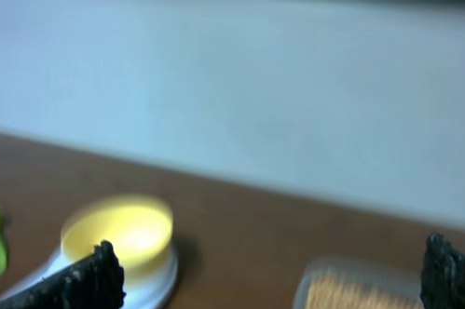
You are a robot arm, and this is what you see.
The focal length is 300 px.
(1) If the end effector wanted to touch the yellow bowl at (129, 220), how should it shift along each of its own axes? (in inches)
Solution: left 7.2, down 6.3, forward 10.3
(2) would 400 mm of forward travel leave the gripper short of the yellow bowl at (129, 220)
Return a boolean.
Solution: false
